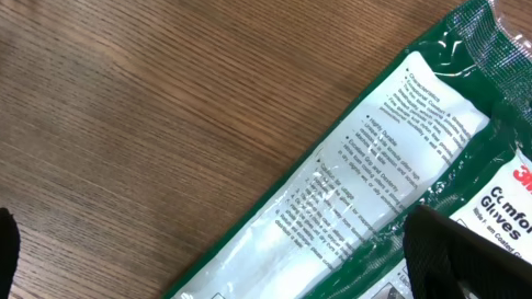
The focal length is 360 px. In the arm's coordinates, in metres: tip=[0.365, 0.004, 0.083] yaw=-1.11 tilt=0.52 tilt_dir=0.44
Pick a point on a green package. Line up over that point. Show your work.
Green package: pixel (449, 139)
Where the gripper would land: (213, 177)
Error right in the picture ≈ 0.118 m
Error up in the picture ≈ 0.022 m
Picture right, in the arm's axes = (cos(yaw), sin(yaw)) = (cos(-1.11), sin(-1.11)) = (0.445, -0.896)
Picture up, in the arm's axes = (-sin(yaw), cos(yaw)) = (0.896, 0.445)
Move = error right × picture right + error up × picture up = 0.118 × (0.445, -0.896) + 0.022 × (0.896, 0.445) = (0.072, -0.096) m
Target = tip + move = (0.365, 0.004) + (0.072, -0.096) = (0.437, -0.092) m
Distance to move = √(0.072² + (-0.096)²) = 0.120 m
Lined up already (within 0.02 m)? 0.120 ≥ 0.02, so no
